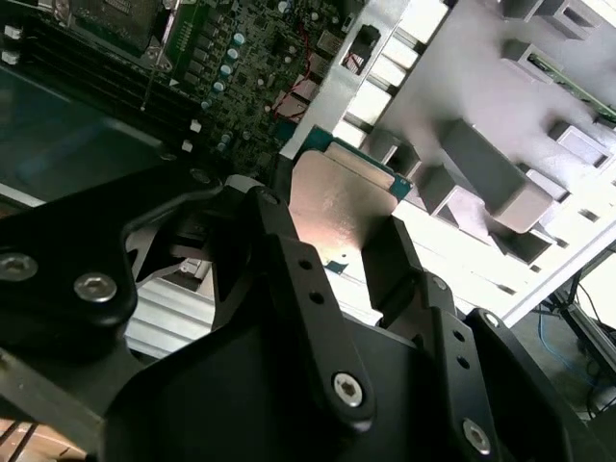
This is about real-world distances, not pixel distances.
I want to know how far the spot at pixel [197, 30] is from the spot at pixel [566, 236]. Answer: Roughly 16.5 in.
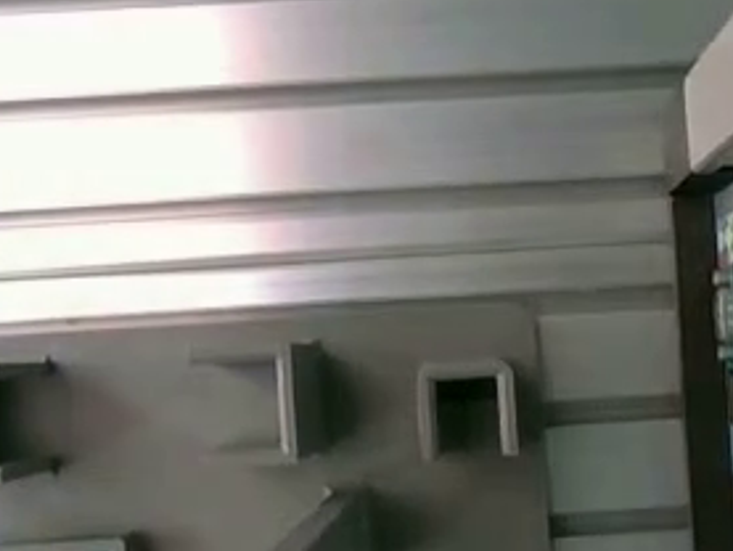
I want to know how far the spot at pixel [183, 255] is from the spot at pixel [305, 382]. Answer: Roughly 2.8 in.
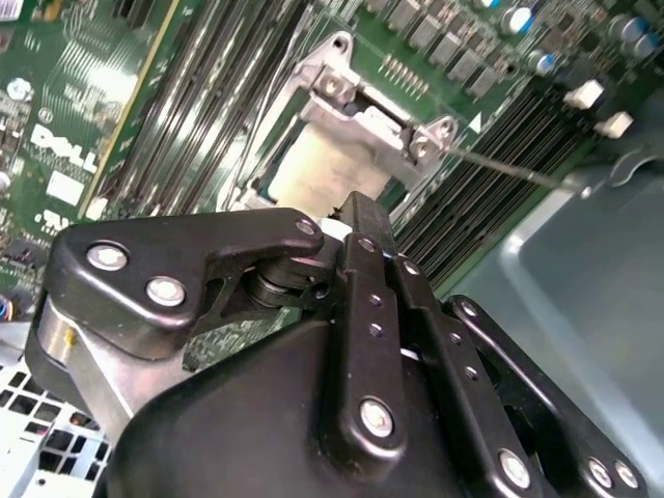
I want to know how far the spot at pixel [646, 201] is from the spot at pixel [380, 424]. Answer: Roughly 6.1 in.
